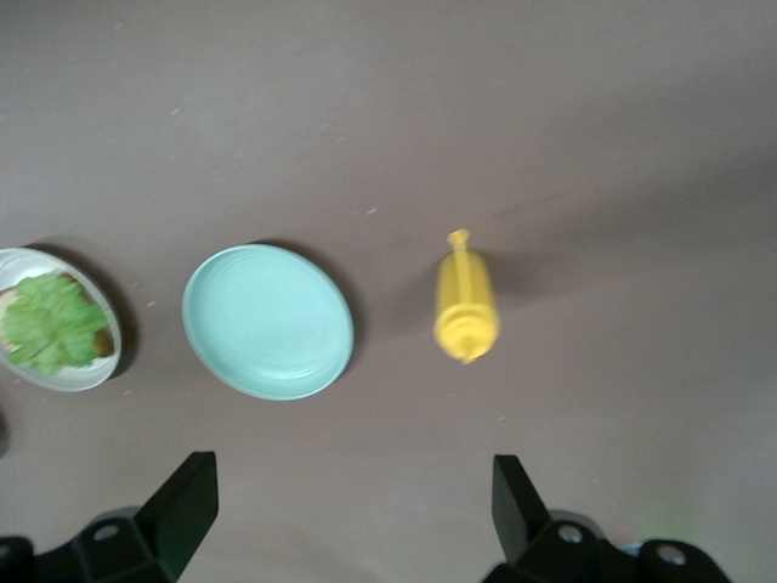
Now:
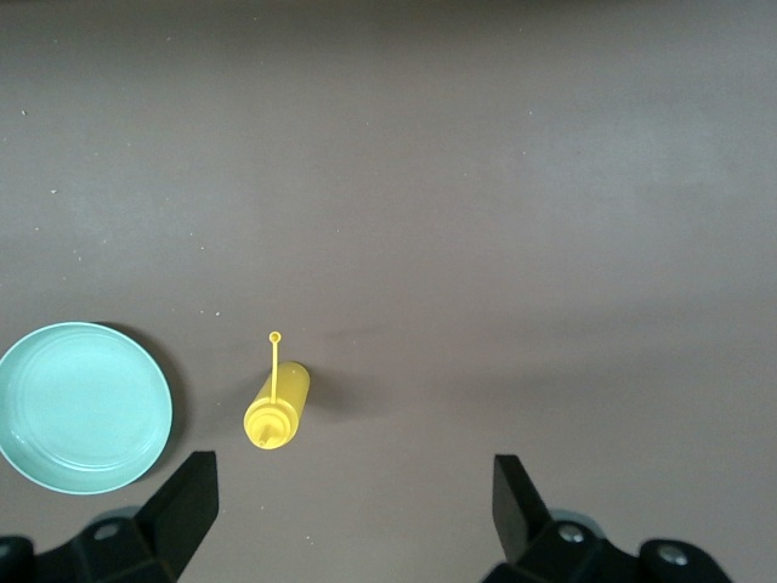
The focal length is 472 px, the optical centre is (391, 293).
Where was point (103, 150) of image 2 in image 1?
[209, 48]
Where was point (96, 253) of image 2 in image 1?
[235, 169]
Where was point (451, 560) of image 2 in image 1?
[659, 429]
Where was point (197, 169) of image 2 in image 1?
[314, 44]
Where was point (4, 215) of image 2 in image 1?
[141, 149]
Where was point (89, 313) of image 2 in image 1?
[247, 234]
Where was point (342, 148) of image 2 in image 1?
out of view
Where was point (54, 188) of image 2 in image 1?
[175, 108]
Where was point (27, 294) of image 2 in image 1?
[186, 225]
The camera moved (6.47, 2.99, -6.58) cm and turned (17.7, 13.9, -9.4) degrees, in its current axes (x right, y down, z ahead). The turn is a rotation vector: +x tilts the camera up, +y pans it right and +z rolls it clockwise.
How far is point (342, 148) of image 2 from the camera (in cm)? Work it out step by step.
Match in image 1: out of view, so can't triangulate
Estimated depth ≈ 53.1 cm
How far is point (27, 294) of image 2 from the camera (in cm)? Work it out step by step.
Match in image 1: (186, 225)
Lens distortion: small
Without the rotation = (186, 225) rotated by (-17.7, -13.9, 9.4) degrees = (37, 325)
Parallax in y = 325 - 294 = 31 px
Pixels from centre = 325 - 293 = 32 px
Depth = (focal length · move down - pixels from centre · move ahead) / parallax = (472 · 2.99 - 32 · (-6.58)) / 31 = (1411.28 - (-210.56)) / 31 = 1621.84 / 31 = 52.3 cm
